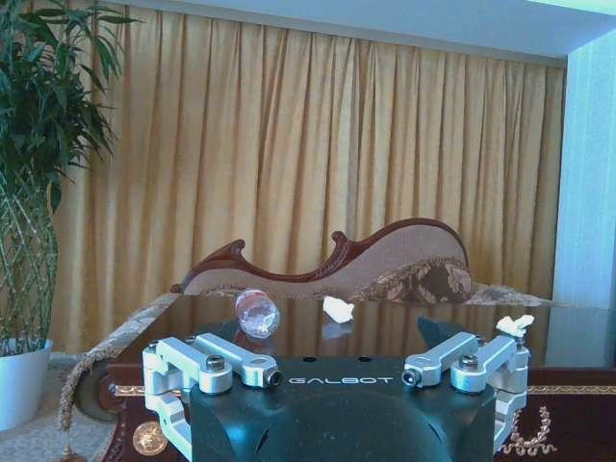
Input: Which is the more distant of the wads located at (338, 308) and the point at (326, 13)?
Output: the point at (326, 13)
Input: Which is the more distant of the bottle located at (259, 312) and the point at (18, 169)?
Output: the point at (18, 169)
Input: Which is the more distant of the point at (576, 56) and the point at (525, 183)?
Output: the point at (525, 183)
